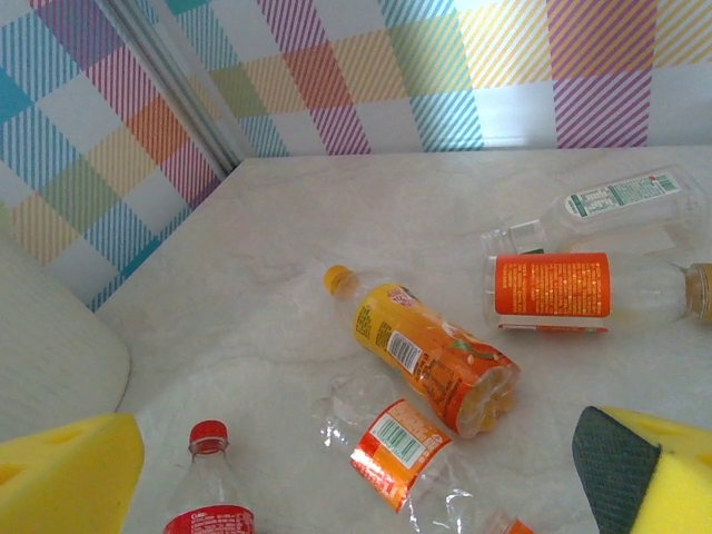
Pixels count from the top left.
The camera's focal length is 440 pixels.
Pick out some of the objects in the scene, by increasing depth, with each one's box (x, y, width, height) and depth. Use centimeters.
- clear plastic bottle: [314, 374, 219, 160]; 25.6 cm
- bottle with orange label: [324, 266, 196, 172]; 27.7 cm
- bottle with orange label: [483, 253, 229, 79]; 29.9 cm
- clear plastic bottle: [164, 421, 91, 113]; 32.0 cm
- clear plastic bottle: [482, 166, 227, 90]; 32.4 cm
- white cylindrical container: [0, 228, 130, 214]; 42.4 cm

